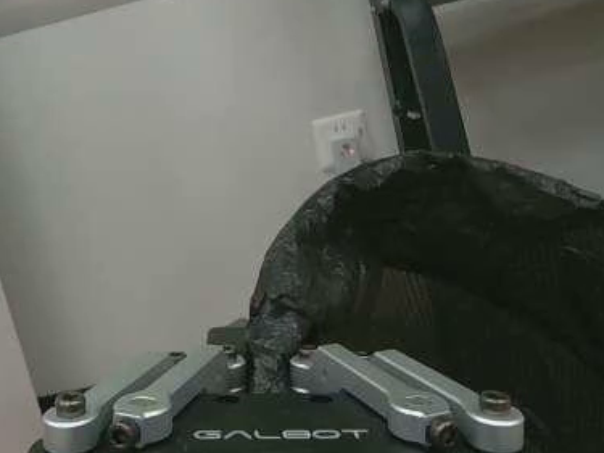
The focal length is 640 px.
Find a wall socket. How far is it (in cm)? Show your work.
Location: (342, 139)
Opposite edges: (317, 148), (367, 138)
Size in pixels = √((367 - 317)² + (148 - 138)²) = 51 px
Physical size ≈ 8.4 cm
Depth = focal length · physical size / size in pixels = 640 · 8.4 / 51 = 105.4 cm
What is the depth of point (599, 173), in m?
1.049
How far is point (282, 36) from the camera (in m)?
1.030
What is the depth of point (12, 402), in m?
0.805
